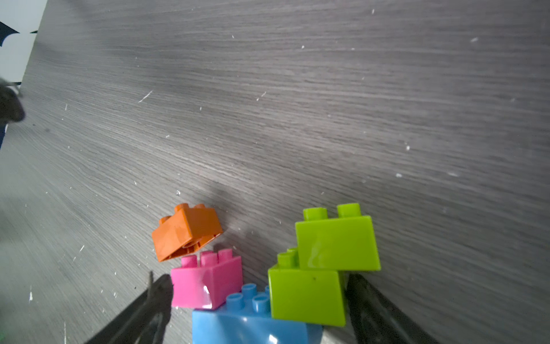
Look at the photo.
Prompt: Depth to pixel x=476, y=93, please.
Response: Its depth is about 9.2 cm.

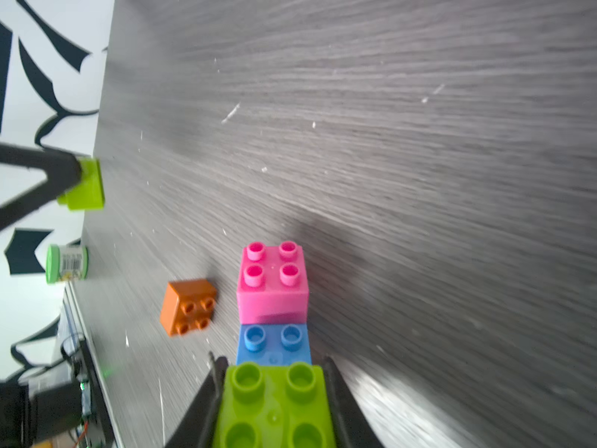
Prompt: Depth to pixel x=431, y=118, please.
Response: Its depth is about 10.7 cm.

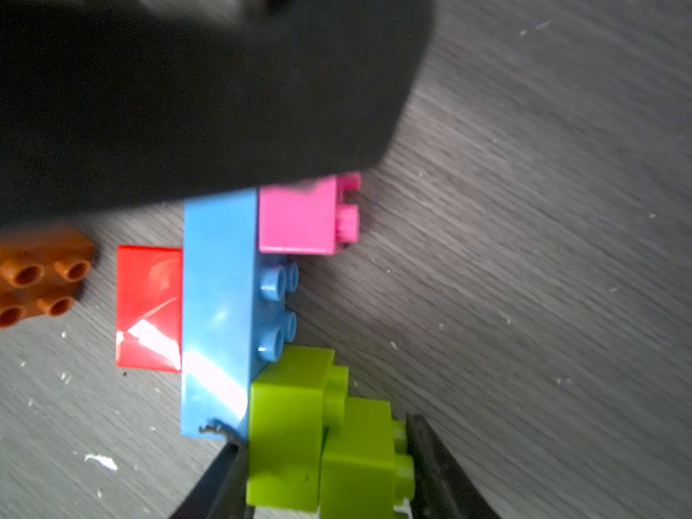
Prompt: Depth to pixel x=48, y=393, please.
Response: Its depth is about 12.5 cm.

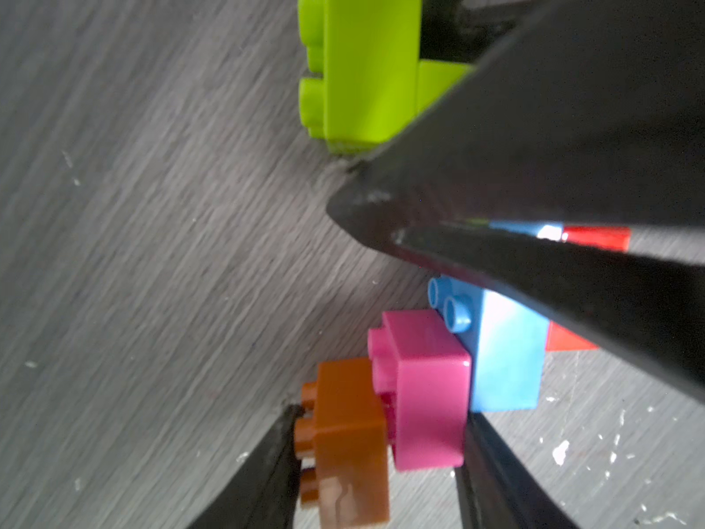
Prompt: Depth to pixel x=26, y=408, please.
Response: Its depth is about 9.9 cm.

